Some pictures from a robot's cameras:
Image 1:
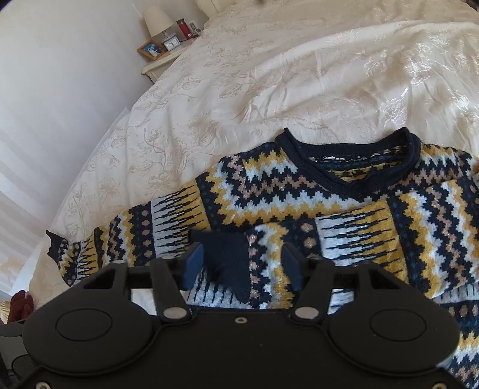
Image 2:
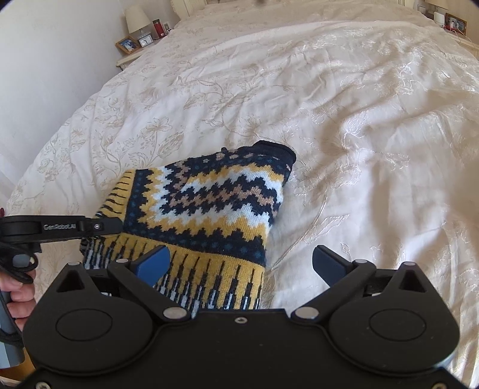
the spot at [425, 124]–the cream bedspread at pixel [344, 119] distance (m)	0.15
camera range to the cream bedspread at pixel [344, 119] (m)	0.31
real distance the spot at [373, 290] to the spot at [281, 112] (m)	0.33
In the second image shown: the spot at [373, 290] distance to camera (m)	0.08
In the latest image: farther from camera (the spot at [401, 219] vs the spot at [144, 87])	spot at [144, 87]
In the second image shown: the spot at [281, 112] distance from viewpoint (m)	0.36
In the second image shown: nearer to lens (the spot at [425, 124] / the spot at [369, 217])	spot at [369, 217]
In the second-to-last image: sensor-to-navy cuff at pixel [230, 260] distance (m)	0.24
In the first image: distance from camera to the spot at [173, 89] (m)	0.57
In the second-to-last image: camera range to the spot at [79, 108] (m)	0.99
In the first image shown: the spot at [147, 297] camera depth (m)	0.26
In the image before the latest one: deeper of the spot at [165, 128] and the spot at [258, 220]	spot at [165, 128]
